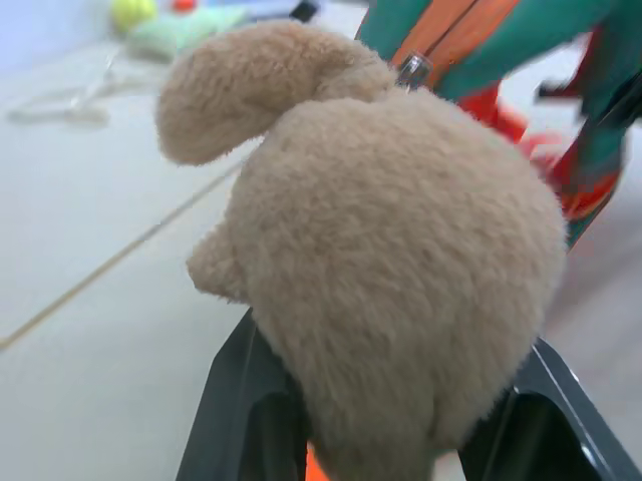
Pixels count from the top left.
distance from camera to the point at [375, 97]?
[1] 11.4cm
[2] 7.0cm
2
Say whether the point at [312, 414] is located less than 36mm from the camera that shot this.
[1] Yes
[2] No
2
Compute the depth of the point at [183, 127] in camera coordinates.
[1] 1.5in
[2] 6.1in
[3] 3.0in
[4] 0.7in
3
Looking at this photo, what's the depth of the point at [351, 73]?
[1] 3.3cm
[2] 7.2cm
2
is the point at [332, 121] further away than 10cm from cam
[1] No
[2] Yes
1
